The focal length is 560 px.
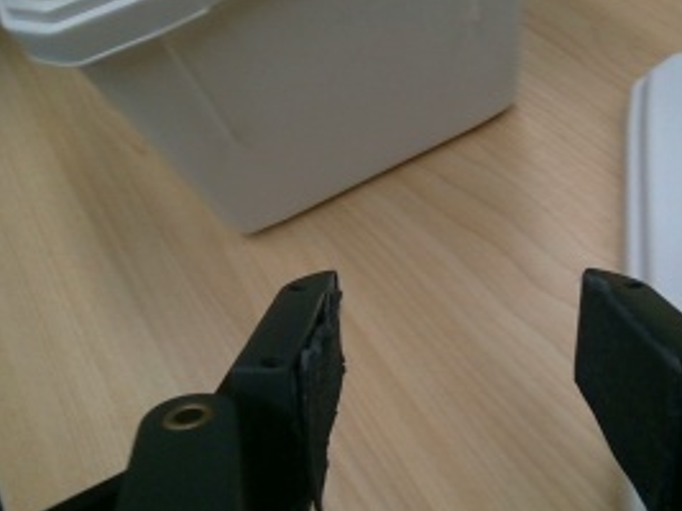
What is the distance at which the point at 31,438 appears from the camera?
25.6 centimetres

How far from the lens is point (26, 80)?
39.6cm

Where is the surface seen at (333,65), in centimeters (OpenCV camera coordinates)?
(-0.2, -7.0, 20.8)

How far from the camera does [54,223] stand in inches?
12.61

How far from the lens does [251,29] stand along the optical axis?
186 millimetres

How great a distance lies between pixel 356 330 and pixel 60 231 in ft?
0.588

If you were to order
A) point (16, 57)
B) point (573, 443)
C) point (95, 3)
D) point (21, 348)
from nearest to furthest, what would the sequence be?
point (95, 3)
point (573, 443)
point (21, 348)
point (16, 57)

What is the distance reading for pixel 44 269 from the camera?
1.000ft

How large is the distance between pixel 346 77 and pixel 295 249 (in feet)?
0.282

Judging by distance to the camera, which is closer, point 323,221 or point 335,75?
point 335,75

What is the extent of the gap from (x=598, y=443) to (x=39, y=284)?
272 millimetres

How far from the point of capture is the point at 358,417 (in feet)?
0.713

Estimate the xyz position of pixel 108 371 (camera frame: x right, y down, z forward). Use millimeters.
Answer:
(-102, 52, 262)

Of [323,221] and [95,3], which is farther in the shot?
[323,221]

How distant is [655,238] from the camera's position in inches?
7.48

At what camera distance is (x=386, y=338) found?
23.1 cm

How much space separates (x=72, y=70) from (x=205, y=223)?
7.01 inches

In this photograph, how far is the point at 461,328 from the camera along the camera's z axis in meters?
0.223

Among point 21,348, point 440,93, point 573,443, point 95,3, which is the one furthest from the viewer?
point 21,348

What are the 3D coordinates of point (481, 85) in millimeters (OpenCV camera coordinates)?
(64, -76, 246)

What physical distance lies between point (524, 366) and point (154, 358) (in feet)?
0.529

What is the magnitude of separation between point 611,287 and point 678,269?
0.122 meters

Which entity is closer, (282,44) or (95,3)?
(95,3)
